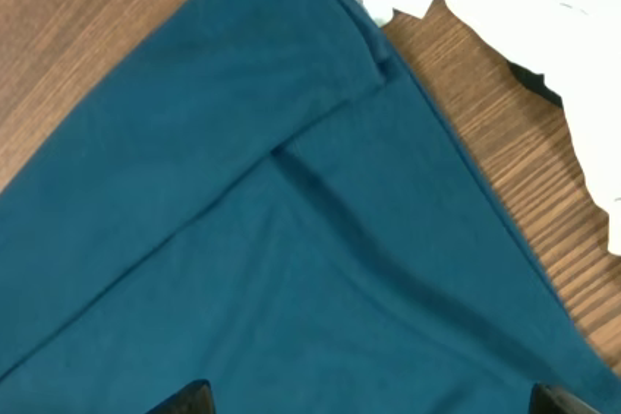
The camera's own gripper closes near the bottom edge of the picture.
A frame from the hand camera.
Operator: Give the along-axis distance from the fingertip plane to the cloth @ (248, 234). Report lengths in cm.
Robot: 22 cm
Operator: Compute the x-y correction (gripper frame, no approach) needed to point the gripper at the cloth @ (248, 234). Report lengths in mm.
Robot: 92 mm left, 65 mm down
